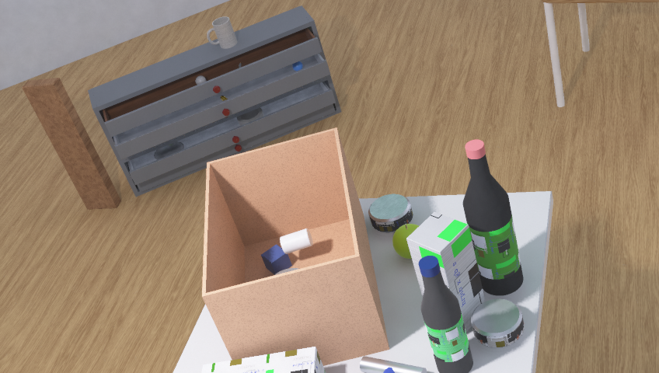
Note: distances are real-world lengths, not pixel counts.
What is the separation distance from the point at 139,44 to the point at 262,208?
3141 millimetres

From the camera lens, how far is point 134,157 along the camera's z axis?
356.9 centimetres

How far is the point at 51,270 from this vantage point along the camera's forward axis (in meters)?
3.420

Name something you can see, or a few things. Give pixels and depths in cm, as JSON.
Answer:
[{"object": "bottle", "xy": [491, 226], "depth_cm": 151.8}, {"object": "cylinder", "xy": [296, 241], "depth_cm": 176.3}]

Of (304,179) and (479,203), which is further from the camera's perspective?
(304,179)

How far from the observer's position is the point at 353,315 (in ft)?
5.014

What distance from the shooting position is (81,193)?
3624mm

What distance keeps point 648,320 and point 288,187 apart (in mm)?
1235

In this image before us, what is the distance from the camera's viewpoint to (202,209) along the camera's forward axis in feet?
11.407

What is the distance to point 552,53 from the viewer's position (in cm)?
326.7

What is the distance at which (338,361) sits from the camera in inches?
62.54

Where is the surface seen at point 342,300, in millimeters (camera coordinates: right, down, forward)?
(21, 185, 1506)

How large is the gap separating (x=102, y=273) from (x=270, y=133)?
2.841ft

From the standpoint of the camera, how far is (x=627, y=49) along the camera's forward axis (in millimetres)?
3587

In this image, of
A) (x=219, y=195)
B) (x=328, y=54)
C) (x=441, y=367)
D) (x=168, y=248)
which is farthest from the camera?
(x=328, y=54)

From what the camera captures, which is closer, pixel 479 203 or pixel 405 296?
pixel 479 203

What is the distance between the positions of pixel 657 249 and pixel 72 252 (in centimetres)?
207.2

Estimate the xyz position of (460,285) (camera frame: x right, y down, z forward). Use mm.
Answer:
(214, 162, 1514)
